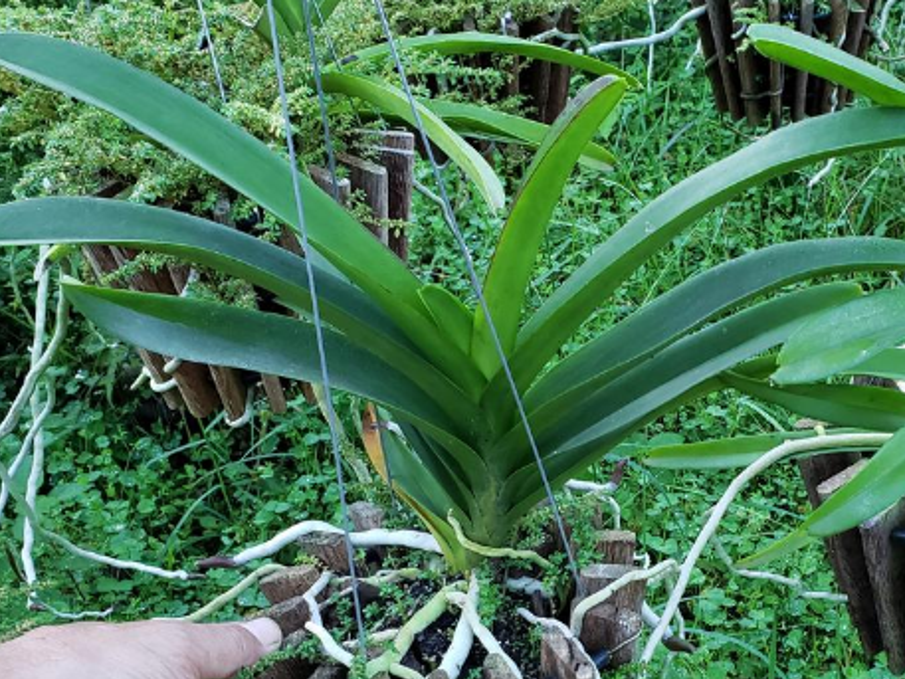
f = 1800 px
Q1. What is the distance between the camera and the white aerial root seen at (727, 503) in inches? No need to be exact.
A1. 33 inches.

